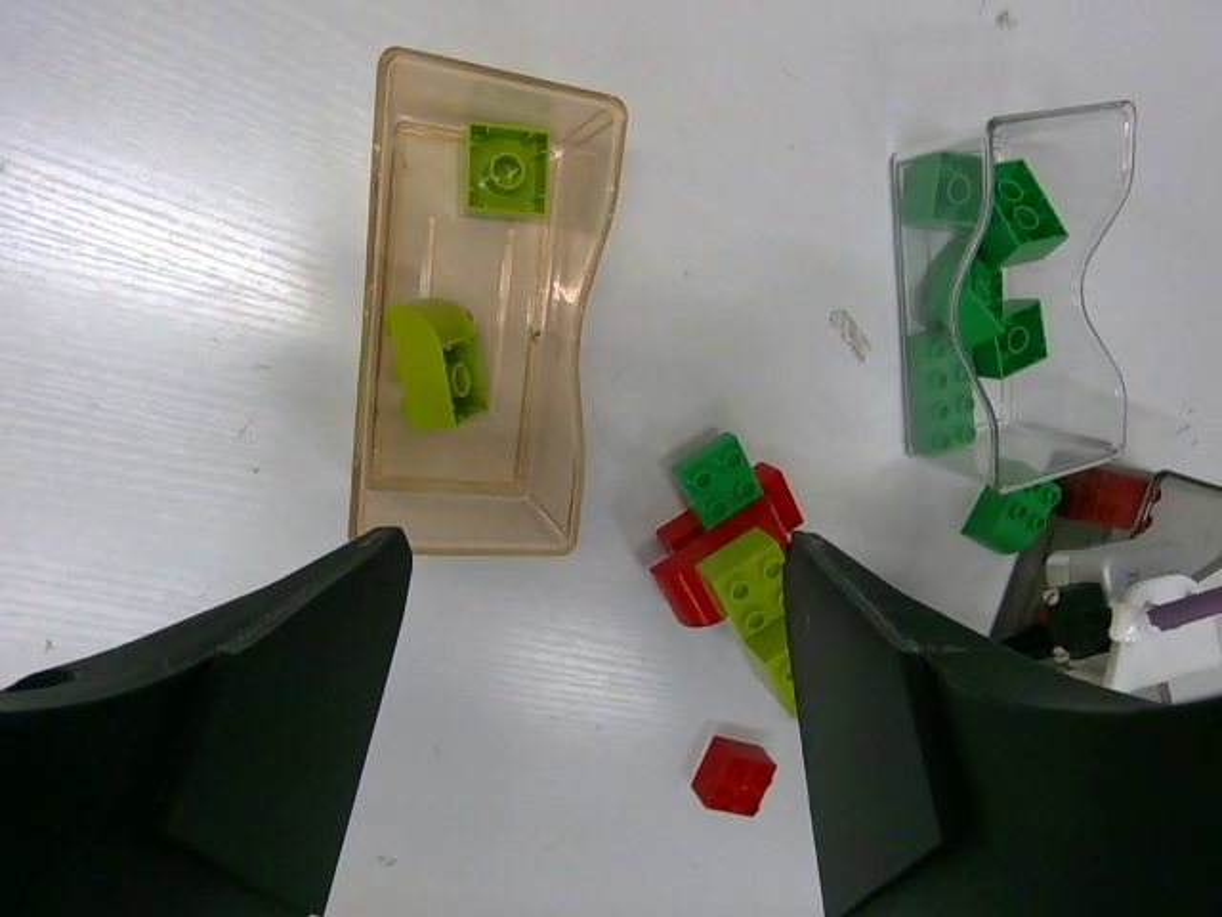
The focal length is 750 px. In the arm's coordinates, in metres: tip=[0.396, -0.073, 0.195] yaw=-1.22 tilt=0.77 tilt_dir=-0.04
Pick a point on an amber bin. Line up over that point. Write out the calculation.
Amber bin: at (377, 287)
Going straight down, the gripper lands at: (452, 429)
Error right in the picture ≈ -0.028 m
Error up in the picture ≈ 0.058 m
Picture right, in the arm's axes = (cos(yaw), sin(yaw)) = (cos(-1.22), sin(-1.22)) = (0.344, -0.939)
Picture up, in the arm's axes = (-sin(yaw), cos(yaw)) = (0.939, 0.344)
Move = error right · picture right + error up · picture up = -0.028 · (0.344, -0.939) + 0.058 · (0.939, 0.344) = (0.045, 0.046) m
New position = tip + move = (0.396, -0.073) + (0.045, 0.046) = (0.441, -0.027) m
Distance to move = √(0.045² + 0.046²) = 0.064 m
Lined up before moving (within 0.02 m)? 0.064 ≥ 0.02, so no
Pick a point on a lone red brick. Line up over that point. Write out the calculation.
Lone red brick: at (734, 772)
Going straight down, the gripper lands at: (452, 429)
Error right in the picture ≈ 0.134 m
Error up in the picture ≈ -0.181 m
Picture right, in the arm's axes = (cos(yaw), sin(yaw)) = (cos(-1.22), sin(-1.22)) = (0.344, -0.939)
Picture up, in the arm's axes = (-sin(yaw), cos(yaw)) = (0.939, 0.344)
Move = error right · picture right + error up · picture up = 0.134 · (0.344, -0.939) + (-0.181) · (0.939, 0.344) = (-0.124, -0.188) m
New position = tip + move = (0.396, -0.073) + (-0.124, -0.188) = (0.272, -0.261) m
Distance to move = √((-0.124)² + (-0.188)²) = 0.225 m
Lined up before moving (within 0.02 m)? 0.225 ≥ 0.02, so no
